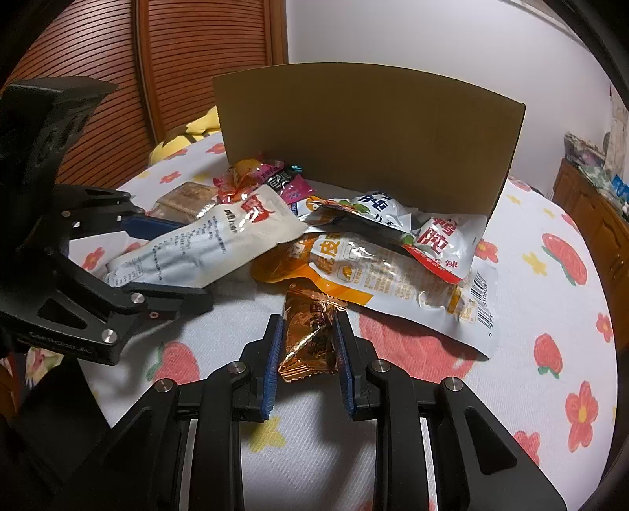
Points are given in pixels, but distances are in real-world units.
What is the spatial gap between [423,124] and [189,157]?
0.345 metres

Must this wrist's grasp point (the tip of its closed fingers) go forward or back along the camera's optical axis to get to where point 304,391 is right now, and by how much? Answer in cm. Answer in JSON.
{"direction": "back", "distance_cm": 2.6}

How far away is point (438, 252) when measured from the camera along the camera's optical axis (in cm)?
14.1

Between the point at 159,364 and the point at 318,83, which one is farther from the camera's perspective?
the point at 318,83

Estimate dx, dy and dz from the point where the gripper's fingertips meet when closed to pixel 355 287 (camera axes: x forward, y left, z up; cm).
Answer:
(0.9, -2.6, 2.1)

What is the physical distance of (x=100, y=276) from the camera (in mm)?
162

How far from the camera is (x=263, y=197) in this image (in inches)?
6.22

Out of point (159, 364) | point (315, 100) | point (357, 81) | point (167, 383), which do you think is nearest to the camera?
point (167, 383)

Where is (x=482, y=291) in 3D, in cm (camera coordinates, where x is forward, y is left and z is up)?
(13.4, -12.1, -2.2)

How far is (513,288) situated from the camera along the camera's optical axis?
0.439 ft

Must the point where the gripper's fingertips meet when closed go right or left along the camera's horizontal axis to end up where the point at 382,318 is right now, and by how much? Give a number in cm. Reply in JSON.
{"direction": "right", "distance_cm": 4.1}

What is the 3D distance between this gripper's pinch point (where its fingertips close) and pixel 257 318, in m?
0.031

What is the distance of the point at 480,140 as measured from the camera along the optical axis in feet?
0.415

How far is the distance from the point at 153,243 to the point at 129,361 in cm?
8.0

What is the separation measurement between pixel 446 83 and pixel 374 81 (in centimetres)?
5.4

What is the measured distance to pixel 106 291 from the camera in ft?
0.281

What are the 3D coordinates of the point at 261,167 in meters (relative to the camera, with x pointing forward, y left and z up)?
(0.197, 0.041, 0.081)

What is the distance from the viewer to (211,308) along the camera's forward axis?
137 millimetres

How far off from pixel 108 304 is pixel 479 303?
20.2cm

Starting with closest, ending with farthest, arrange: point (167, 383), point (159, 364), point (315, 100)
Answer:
1. point (167, 383)
2. point (159, 364)
3. point (315, 100)

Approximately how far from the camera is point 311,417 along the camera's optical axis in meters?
0.094

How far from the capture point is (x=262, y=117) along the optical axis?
21.4cm

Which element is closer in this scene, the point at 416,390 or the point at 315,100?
the point at 416,390

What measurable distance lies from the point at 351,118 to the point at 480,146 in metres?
0.105

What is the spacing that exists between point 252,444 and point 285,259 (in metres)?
0.106

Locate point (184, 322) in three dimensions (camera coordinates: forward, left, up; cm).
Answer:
(13.2, 7.6, -3.8)

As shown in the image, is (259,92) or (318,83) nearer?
(318,83)
